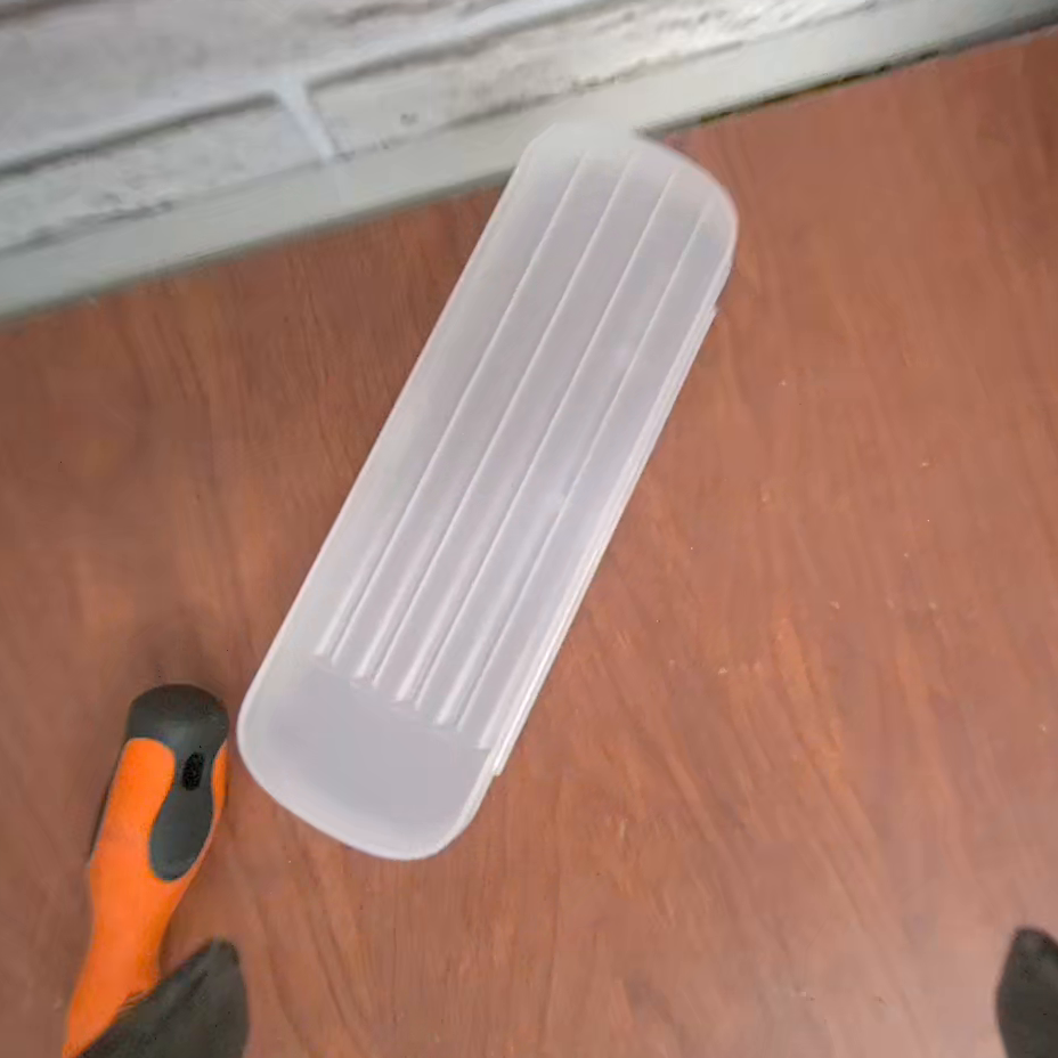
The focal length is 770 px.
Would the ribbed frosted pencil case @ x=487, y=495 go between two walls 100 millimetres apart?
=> yes
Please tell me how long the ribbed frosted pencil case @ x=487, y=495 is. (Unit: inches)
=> roughly 9.5 inches
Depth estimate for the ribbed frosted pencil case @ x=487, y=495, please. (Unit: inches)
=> roughly 10.0 inches
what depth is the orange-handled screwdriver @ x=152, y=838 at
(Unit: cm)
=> roughly 21.9 centimetres
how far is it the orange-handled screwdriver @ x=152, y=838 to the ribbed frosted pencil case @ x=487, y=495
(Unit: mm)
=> roughly 133 millimetres
